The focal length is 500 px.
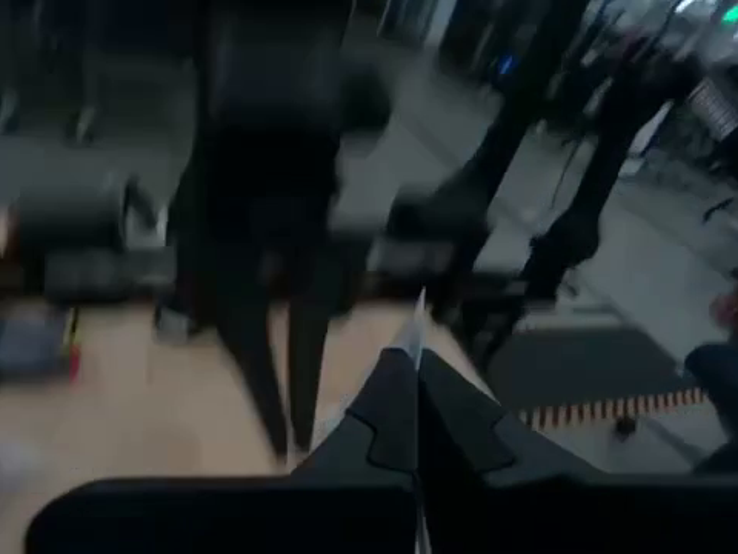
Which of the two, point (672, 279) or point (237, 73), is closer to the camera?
point (237, 73)

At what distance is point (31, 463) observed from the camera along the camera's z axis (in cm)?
40.9

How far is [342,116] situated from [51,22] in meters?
3.374

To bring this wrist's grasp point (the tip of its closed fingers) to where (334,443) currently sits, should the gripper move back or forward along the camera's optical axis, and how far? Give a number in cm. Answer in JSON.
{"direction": "back", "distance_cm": 4.5}

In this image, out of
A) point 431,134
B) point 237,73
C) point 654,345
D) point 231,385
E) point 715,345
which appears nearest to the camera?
point 237,73

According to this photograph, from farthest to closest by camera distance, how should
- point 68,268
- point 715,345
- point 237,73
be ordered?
1. point 715,345
2. point 68,268
3. point 237,73

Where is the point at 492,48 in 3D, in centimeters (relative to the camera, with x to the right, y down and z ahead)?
(124.5, -229.9, 501.4)

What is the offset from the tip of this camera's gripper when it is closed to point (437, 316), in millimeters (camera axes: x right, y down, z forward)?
(96, 41, 665)

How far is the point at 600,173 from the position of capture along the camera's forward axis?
797mm

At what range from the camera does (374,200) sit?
2.741 m

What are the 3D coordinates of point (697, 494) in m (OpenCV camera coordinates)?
(0.024, 0.016, 0.035)

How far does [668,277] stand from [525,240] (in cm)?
105.9

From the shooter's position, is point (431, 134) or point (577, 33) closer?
point (577, 33)

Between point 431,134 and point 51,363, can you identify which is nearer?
point 51,363

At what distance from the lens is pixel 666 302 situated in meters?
2.838

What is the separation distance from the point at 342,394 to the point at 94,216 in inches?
17.08

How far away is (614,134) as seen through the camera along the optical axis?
763 mm

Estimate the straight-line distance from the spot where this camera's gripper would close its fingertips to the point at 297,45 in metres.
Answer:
0.121

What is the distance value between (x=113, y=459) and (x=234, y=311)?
34.6 centimetres

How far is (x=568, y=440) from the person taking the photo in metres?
1.663

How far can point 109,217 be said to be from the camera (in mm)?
192

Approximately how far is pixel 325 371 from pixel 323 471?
1.838 feet

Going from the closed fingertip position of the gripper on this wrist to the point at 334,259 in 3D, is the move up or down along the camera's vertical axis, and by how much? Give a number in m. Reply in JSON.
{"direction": "up", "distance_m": 0.027}

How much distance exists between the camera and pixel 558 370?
1.948 meters

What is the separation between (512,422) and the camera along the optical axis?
70 millimetres

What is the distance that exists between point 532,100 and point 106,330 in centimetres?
57.4

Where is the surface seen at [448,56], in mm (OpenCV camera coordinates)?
(832, -2323, 5248)
